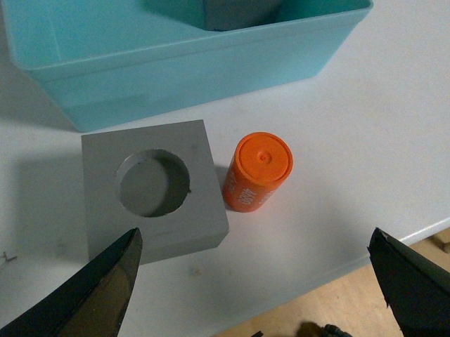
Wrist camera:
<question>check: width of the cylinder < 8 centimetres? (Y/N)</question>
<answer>Y.</answer>
